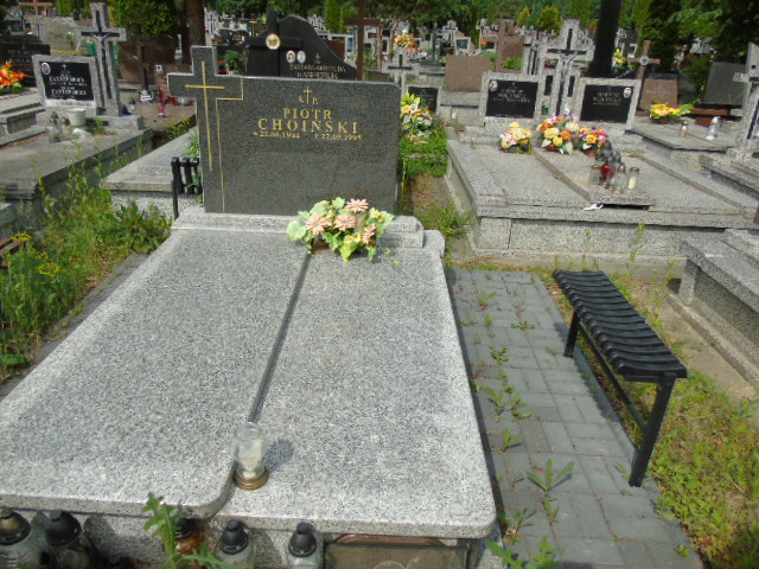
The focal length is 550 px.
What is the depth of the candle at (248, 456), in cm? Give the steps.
Edges: (248, 422), (252, 490)
Real size ≈ 18.8 cm
Size in pixels = √((252 − 248)² + (490 − 422)²) = 68 px
Distance from the camera = focal length × real size ÷ size in pixels = 550 × 18.8 ÷ 68 = 152.1 cm
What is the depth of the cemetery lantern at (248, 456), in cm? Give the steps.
Edges: (249, 422), (251, 490)
Real size ≈ 18.8 cm
Size in pixels = √((251 − 249)² + (490 − 422)²) = 68 px
Distance from the camera = focal length × real size ÷ size in pixels = 550 × 18.8 ÷ 68 = 152.1 cm
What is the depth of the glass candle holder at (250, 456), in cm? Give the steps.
Edges: (246, 422), (252, 490)
Real size ≈ 18.9 cm
Size in pixels = √((252 − 246)² + (490 − 422)²) = 68 px
Distance from the camera = focal length × real size ÷ size in pixels = 550 × 18.9 ÷ 68 = 152.9 cm
